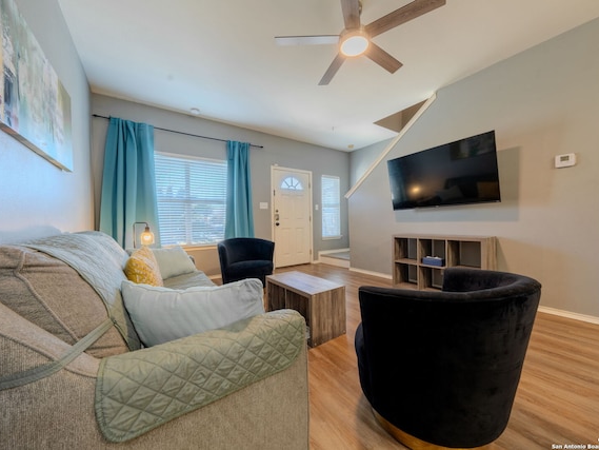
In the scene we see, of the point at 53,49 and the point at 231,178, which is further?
the point at 231,178

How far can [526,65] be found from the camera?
2411 millimetres

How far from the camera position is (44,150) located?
1446mm

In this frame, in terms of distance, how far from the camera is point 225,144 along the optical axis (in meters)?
4.19

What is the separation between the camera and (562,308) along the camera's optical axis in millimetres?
2248

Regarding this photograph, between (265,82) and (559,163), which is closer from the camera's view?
(559,163)

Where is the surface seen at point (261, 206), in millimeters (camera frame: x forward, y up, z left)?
(4610, 359, 713)

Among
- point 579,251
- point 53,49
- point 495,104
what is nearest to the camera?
point 53,49

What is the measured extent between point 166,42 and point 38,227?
6.40 ft

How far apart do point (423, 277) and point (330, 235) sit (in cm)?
285

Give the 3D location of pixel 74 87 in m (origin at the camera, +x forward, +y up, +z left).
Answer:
(2.29, 1.27, 2.08)

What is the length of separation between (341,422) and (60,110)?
270 centimetres

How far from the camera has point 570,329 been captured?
1.99m

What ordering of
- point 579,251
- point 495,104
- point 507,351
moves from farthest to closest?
point 495,104
point 579,251
point 507,351

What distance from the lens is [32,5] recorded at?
1.42 m

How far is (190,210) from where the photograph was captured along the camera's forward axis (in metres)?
3.97

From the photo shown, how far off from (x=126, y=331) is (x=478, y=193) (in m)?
3.22

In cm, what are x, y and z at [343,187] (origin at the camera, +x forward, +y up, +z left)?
(596, 94, -111)

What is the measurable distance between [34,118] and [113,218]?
2.26 meters

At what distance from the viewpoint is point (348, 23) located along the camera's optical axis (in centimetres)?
178

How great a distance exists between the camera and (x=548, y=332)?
1964 millimetres

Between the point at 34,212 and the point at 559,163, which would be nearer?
the point at 34,212

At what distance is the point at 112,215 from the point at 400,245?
13.1 feet
